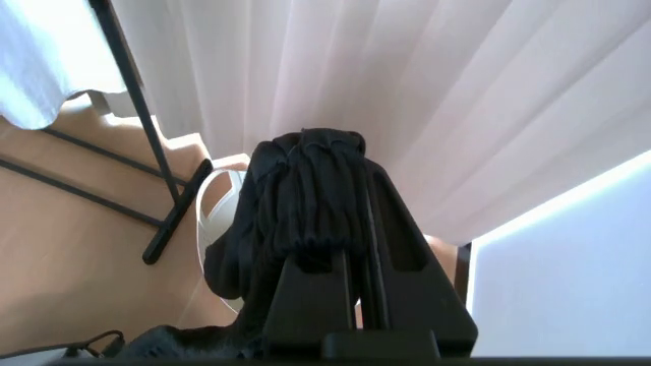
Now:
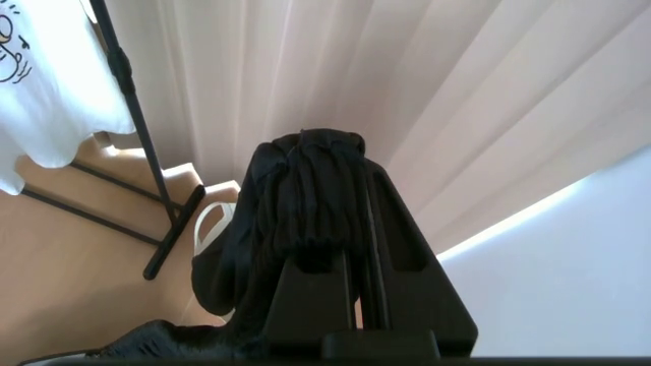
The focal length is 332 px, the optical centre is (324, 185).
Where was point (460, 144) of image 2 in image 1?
[529, 86]
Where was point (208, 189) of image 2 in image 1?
[215, 163]
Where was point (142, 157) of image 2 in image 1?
[143, 129]
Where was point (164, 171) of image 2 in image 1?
[168, 142]
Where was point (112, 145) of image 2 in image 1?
[111, 113]
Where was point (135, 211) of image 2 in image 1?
[134, 189]
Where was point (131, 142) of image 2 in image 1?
[130, 110]
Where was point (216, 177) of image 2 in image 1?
[224, 151]
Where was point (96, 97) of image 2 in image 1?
[78, 45]
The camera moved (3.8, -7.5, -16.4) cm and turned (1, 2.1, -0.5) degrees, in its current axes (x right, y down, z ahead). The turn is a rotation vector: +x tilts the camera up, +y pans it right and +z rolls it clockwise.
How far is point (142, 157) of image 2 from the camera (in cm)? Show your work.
In image 1: (143, 129)
Lens distortion: small
With the camera's turn undone = (143, 129) rotated by (-1, -2.1, 0.5) degrees = (128, 132)
Disparity in y = 132 − 157 = -25 px
Pixels from centre = 132 − 185 = -53 px
Depth = (focal length × move down − pixels from centre × move ahead) ÷ disparity = (332 × (-7.5) − (-53) × (-16.4)) ÷ (-25) = (-2490 − 869.2) ÷ (-25) = -3359.2 ÷ (-25) = 134.4 cm
